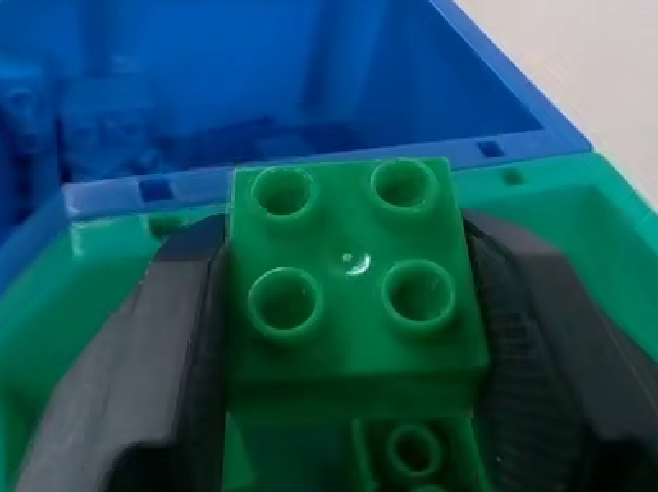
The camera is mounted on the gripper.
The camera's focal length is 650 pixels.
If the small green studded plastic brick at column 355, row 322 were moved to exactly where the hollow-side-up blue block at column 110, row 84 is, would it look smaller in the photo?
yes

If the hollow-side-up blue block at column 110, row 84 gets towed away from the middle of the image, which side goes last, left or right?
right

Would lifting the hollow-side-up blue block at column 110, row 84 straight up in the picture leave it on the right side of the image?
no

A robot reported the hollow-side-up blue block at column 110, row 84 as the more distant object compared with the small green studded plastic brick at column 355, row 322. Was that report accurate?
yes

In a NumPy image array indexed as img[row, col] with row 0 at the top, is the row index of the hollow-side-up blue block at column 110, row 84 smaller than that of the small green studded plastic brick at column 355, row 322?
yes

